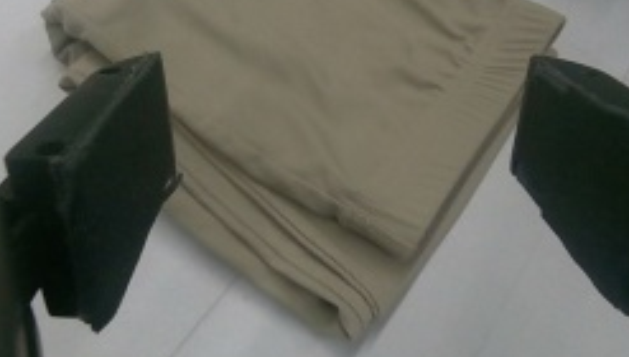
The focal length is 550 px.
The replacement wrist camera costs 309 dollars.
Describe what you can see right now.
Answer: A folded tan piece of fabric, possibly a garment, lies on a white surface between the two black jaws of a gripper.
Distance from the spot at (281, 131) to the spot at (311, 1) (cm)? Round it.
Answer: roughly 8 cm
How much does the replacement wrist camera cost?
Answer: 309 dollars.
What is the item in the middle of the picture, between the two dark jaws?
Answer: It is a folded piece of tan fabric that looks like a garment.
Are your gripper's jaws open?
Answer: Yes, the jaws are spread apart.
